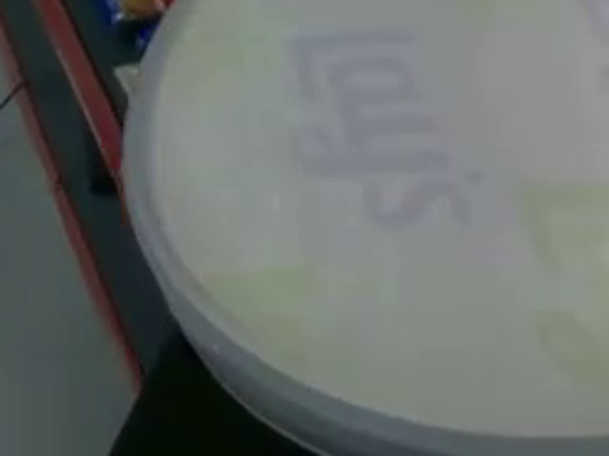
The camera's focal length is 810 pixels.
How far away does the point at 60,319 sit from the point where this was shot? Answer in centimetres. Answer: About 133.4 centimetres.
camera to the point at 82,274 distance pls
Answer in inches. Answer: About 54.1 inches.
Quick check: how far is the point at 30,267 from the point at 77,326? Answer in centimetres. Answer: About 14.8 centimetres.
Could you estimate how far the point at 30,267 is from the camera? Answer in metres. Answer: About 1.392 metres.
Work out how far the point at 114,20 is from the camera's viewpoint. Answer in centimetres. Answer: About 101.9 centimetres.
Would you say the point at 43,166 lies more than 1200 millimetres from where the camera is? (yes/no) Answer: Yes.
